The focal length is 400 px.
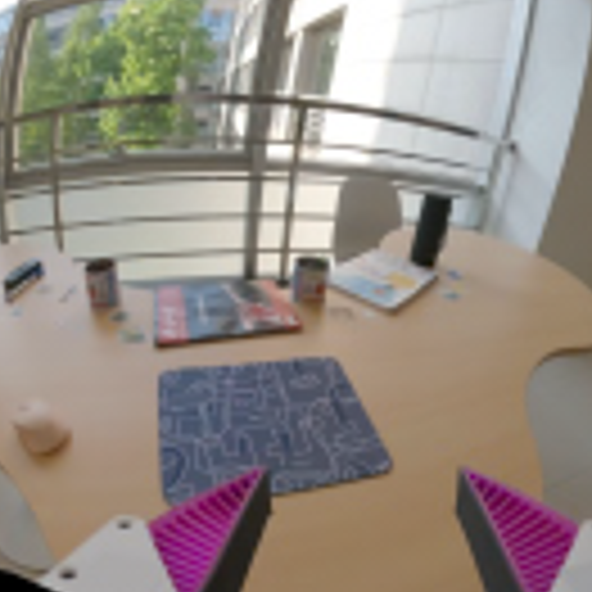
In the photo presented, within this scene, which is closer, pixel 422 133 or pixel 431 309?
pixel 431 309

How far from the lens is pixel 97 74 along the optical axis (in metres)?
1.585

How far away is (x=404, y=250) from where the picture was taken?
1.175 m

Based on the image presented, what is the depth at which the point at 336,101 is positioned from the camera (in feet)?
6.175

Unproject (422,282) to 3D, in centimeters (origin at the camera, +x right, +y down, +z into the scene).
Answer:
(31.5, -3.7, 95.9)

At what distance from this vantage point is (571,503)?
119.4cm

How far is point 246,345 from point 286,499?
31.2 centimetres

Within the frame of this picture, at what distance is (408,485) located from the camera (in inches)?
17.60

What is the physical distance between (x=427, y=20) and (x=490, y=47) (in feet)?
3.213

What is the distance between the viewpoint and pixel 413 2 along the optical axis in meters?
2.932

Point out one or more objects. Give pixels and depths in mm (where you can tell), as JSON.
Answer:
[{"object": "railing", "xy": [173, 142], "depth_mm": 1890}, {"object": "blue-grey patterned mouse mat", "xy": [273, 418], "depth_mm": 540}, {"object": "cup", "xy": [314, 273], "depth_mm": 800}, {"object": "laptop", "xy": [386, 282], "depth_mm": 939}, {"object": "round wooden table", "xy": [445, 390], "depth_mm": 619}, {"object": "chair", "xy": [11, 517]}]

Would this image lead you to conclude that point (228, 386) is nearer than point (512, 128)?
Yes

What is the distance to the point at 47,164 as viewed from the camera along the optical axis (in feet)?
5.622

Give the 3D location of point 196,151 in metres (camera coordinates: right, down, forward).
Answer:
(-0.546, -0.763, 1.954)

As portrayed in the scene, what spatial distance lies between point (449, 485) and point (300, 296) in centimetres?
49.2

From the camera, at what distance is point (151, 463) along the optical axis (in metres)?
0.450

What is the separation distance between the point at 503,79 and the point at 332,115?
1.298m

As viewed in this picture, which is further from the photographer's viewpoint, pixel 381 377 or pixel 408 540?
pixel 381 377
